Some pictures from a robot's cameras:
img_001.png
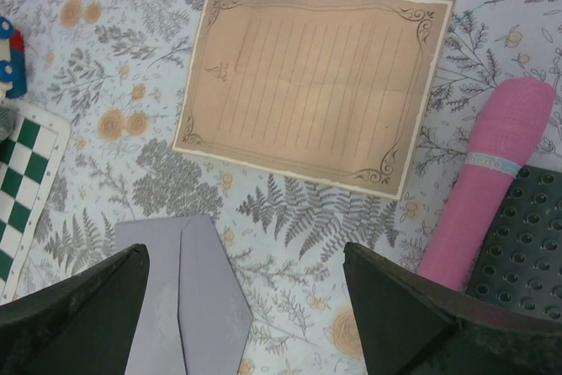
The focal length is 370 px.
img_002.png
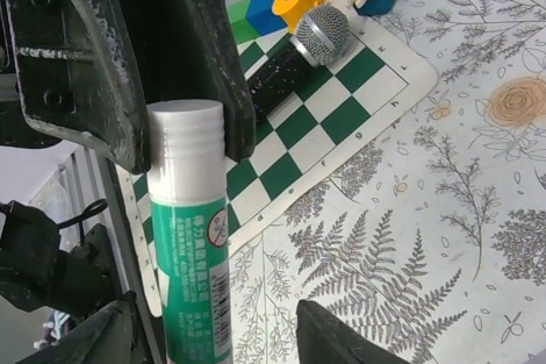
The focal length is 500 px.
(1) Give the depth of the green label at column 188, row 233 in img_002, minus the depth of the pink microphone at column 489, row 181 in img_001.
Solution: -14.6 cm
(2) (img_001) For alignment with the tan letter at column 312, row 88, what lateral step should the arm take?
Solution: right by 6.5 cm
